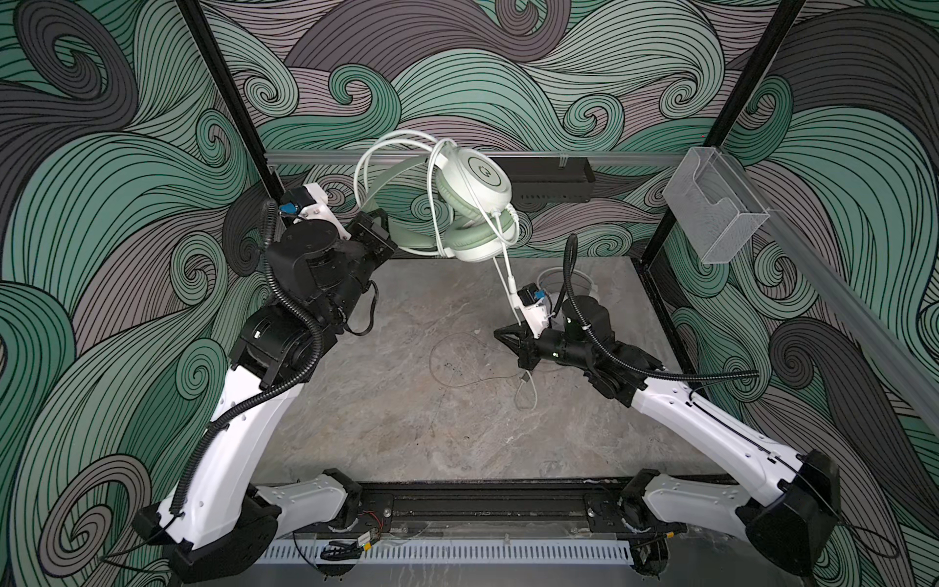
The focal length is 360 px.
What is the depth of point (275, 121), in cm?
92.1
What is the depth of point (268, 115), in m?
0.906
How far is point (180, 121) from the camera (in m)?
0.717
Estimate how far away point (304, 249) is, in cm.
35.2
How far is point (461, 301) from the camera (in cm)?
113.9
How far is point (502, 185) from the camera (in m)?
0.460
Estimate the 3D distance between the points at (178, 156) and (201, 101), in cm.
15.9
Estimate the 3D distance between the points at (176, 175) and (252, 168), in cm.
28.2
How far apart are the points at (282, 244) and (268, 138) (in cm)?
77.5
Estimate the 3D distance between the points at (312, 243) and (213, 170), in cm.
67.1
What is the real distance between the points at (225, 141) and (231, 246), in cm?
25.2
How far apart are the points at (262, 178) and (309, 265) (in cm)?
82.8
